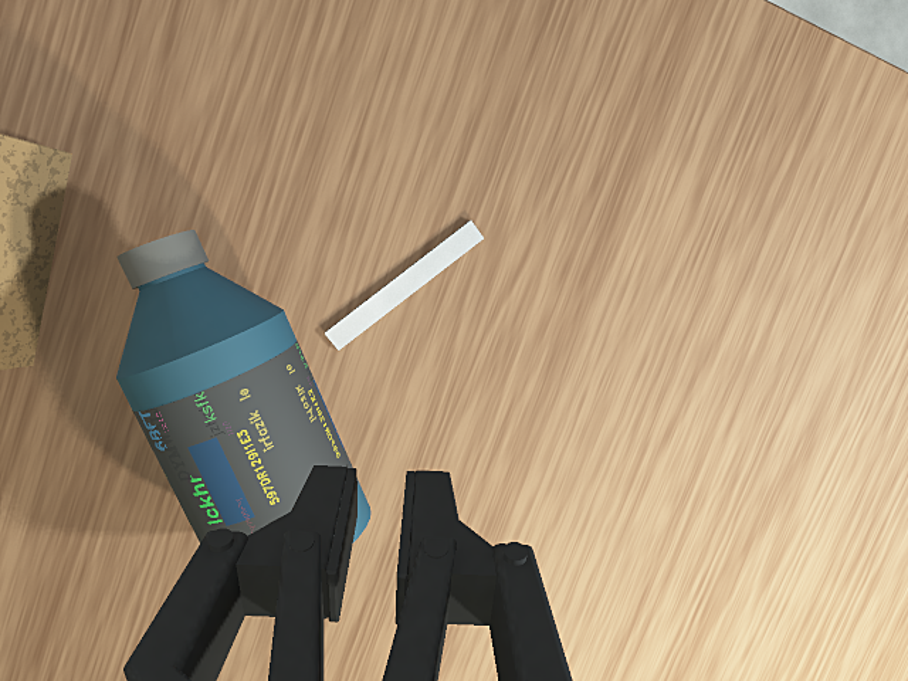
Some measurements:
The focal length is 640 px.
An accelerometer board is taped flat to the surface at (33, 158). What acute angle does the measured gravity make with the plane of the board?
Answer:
21 degrees
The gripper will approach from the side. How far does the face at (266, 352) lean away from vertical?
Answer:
42 degrees
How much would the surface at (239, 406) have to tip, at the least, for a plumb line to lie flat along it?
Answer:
72 degrees
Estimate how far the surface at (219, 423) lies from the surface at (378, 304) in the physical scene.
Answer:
95 mm
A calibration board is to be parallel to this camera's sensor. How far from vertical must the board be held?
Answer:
77 degrees
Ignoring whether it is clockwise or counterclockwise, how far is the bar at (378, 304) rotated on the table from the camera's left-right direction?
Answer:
37 degrees
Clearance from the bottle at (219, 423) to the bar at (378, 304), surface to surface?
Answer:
19 mm
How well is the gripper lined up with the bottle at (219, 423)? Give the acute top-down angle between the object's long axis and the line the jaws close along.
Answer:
66 degrees
